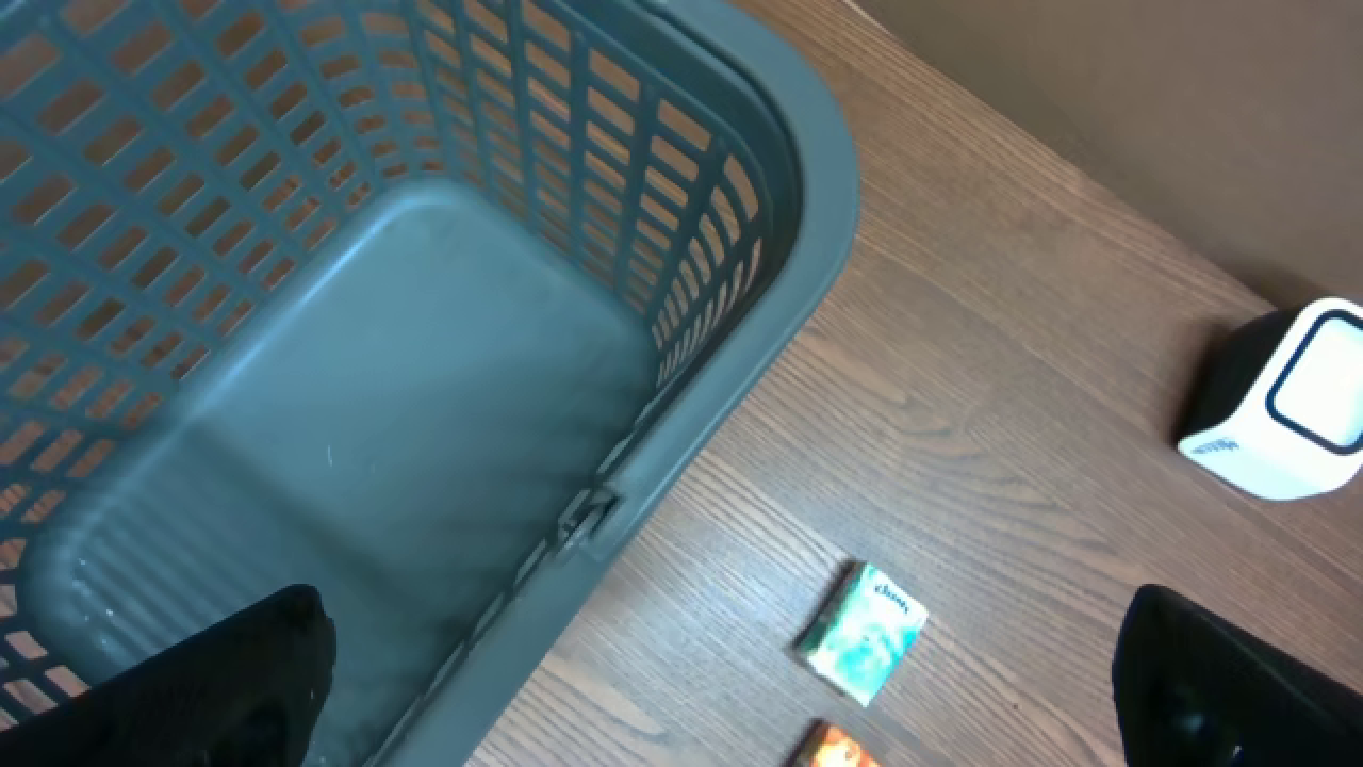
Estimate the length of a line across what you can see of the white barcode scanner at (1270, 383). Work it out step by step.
True span: about 13.5 cm
Edges: (1270, 314), (1270, 499)
Span in the image = 499 - 314 = 185 px
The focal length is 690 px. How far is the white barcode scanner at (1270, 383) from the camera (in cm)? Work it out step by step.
Distance = focal length * true span / span in the image = 690 * 13.5 / 185 = 50.4 cm
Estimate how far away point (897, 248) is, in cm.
53.9
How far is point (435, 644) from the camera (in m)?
0.43
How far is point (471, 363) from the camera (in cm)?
47.1
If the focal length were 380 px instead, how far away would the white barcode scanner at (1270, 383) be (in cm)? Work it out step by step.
Distance = focal length * true span / span in the image = 380 * 13.5 / 185 = 27.7 cm
